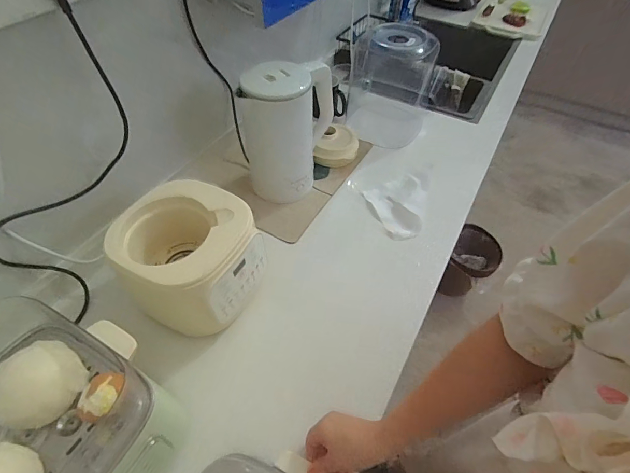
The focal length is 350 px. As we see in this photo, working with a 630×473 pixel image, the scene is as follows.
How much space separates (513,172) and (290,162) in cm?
184.2

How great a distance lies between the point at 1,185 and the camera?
505 millimetres

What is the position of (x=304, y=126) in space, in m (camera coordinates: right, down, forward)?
(-0.024, -0.248, 0.797)

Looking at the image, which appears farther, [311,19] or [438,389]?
[311,19]

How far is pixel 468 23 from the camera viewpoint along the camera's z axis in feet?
4.838

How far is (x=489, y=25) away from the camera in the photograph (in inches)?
56.56

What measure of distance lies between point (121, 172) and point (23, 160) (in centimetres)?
21.9

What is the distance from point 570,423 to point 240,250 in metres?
0.430

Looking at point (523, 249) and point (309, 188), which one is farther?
point (523, 249)

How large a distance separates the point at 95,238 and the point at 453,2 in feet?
5.514

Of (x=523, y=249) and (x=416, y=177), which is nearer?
(x=416, y=177)

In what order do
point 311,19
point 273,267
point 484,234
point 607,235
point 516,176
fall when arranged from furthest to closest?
point 516,176 → point 484,234 → point 311,19 → point 273,267 → point 607,235

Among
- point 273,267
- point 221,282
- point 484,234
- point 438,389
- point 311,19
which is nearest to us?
point 438,389

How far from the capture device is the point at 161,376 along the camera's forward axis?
22.01 inches

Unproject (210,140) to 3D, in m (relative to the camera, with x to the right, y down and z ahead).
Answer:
(-0.243, -0.222, 0.823)

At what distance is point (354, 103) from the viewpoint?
1076mm

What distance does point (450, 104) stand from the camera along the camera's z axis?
3.892 ft

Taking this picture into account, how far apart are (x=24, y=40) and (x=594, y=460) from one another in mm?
667

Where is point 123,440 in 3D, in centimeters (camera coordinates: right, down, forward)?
(-22.4, 23.8, 41.4)

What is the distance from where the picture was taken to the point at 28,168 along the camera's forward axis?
20.36 inches

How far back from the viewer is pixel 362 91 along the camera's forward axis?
3.485ft

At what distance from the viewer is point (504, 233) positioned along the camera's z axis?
155.8 cm

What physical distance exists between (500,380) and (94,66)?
2.157 ft
